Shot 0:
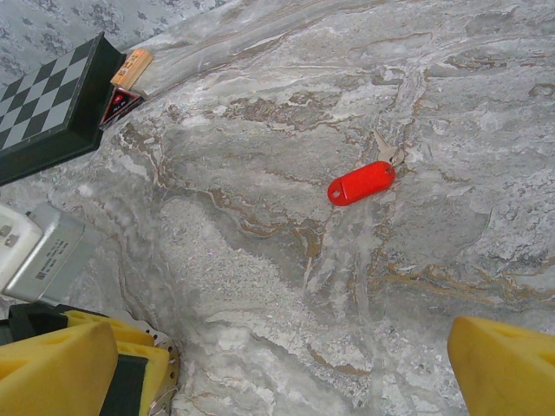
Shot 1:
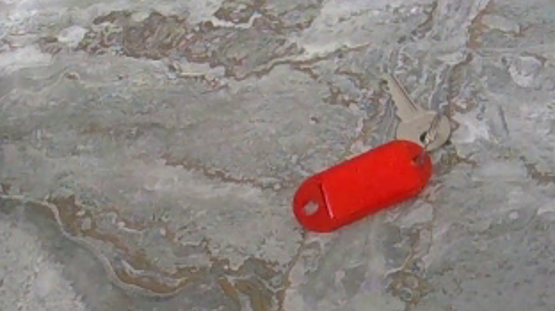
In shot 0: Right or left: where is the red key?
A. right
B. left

A. right

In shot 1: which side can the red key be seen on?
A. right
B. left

A. right

